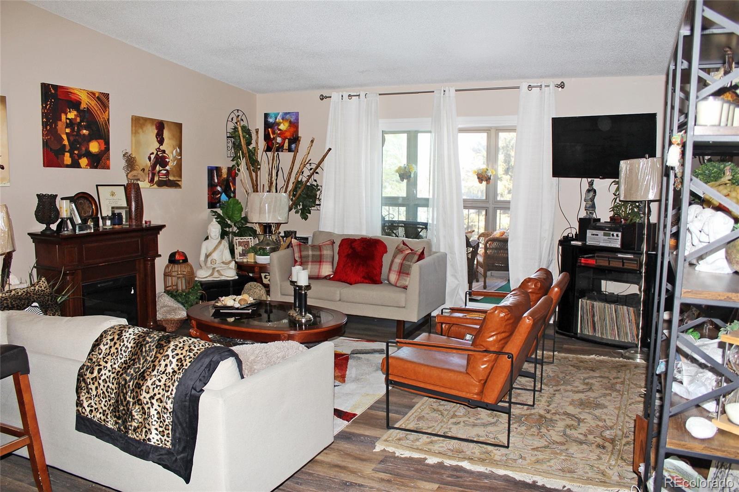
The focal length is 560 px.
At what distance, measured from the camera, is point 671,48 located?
4.82 meters

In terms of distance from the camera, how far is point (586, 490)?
2852 millimetres

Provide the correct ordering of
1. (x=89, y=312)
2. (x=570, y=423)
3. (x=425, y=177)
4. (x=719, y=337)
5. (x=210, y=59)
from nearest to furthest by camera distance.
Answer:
(x=719, y=337) < (x=570, y=423) < (x=89, y=312) < (x=210, y=59) < (x=425, y=177)

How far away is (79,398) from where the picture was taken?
8.60ft

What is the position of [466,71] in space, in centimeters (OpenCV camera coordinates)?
(104, -188, 601)

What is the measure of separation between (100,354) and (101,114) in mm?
3411

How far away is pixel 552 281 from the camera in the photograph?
13.5 feet

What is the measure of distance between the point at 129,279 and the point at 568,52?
4.57 metres

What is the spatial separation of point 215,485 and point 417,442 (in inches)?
54.5

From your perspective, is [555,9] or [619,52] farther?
[619,52]

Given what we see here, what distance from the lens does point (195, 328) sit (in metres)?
4.54

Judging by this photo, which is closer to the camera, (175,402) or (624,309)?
(175,402)

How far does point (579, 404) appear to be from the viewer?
3.96 meters

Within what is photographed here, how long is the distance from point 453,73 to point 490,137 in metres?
1.26

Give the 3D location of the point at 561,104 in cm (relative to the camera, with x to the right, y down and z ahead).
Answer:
(215, -159, 625)

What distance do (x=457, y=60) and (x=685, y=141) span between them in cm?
360

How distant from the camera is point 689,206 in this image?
8.55ft

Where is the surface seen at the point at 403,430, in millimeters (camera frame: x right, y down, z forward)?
(214, 1165, 3520)

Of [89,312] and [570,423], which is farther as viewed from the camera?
[89,312]

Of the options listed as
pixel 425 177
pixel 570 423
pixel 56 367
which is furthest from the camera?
pixel 425 177

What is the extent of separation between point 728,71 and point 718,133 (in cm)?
44

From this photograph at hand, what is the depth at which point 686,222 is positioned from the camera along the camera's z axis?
6.82 feet

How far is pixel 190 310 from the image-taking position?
4.67 meters
